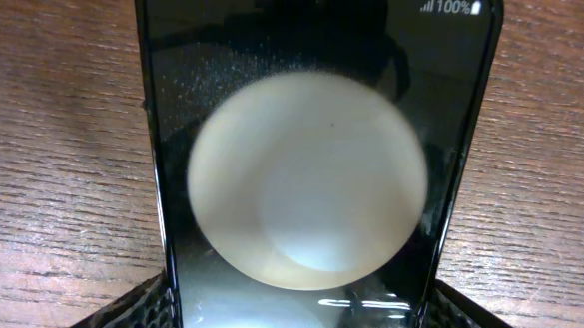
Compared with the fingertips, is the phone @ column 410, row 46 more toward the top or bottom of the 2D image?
top
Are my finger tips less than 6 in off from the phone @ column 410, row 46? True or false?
true
